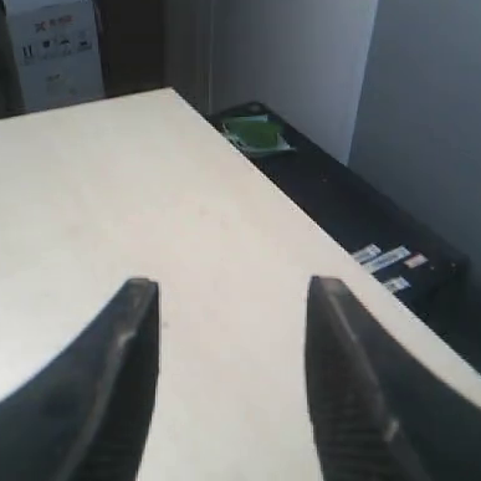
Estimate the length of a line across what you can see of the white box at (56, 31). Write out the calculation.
Physical size ≈ 21.5 cm
Edges: (8, 41), (96, 24)
Apparent size = √((96 - 8)² + (41 - 24)²) = 90 px
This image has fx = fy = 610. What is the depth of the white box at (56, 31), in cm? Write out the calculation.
Depth = focal length × physical size / apparent size = 610 × 21.5 / 90 = 145.7 cm
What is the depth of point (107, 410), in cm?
7.4
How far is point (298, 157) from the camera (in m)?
1.078
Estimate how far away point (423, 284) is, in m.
0.824
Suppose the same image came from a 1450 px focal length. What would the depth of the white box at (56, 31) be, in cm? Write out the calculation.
Depth = focal length × physical size / apparent size = 1450 × 21.5 / 90 = 346.4 cm
